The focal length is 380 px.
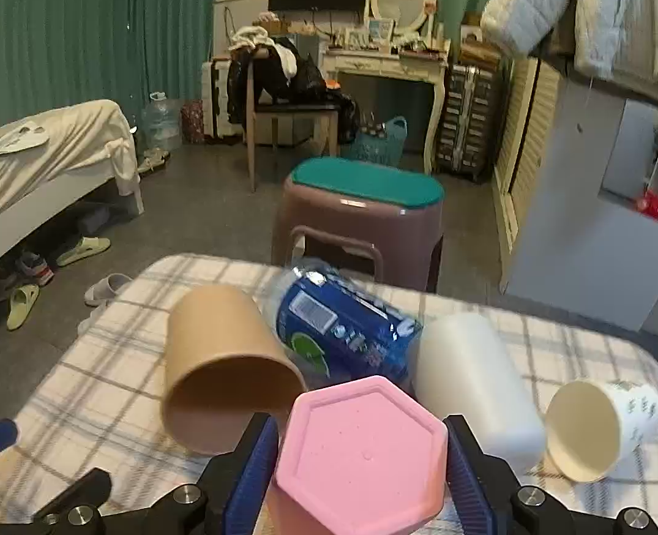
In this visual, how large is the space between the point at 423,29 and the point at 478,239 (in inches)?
59.96

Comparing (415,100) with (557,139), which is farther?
(415,100)

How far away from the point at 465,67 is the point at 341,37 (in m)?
0.853

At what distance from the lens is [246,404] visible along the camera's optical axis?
0.826ft

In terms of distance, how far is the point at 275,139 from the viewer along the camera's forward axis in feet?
7.125

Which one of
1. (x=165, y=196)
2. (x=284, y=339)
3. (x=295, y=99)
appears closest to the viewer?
(x=284, y=339)

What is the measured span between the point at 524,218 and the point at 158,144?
96.74 inches

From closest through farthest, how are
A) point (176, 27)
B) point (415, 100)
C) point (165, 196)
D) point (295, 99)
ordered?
point (295, 99) → point (165, 196) → point (415, 100) → point (176, 27)

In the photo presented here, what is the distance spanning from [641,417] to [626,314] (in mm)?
1253

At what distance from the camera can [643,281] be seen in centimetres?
97.4

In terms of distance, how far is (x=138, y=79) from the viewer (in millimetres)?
3058

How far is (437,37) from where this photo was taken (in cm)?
202.3

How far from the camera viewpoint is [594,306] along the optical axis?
3.619 feet

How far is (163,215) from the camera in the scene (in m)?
1.673

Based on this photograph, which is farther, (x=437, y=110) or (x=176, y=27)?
(x=176, y=27)

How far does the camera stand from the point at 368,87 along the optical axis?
2.271 meters

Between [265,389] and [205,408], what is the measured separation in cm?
4.6

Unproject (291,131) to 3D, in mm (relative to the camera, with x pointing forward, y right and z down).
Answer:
(2451, -266, -927)

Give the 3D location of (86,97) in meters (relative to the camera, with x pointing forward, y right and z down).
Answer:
(2.569, -2.122, -1.568)

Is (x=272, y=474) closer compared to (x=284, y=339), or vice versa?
(x=272, y=474)

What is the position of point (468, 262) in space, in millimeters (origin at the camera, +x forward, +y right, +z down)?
(1399, 539, -30)

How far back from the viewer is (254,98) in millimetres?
1639

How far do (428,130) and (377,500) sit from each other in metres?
2.254
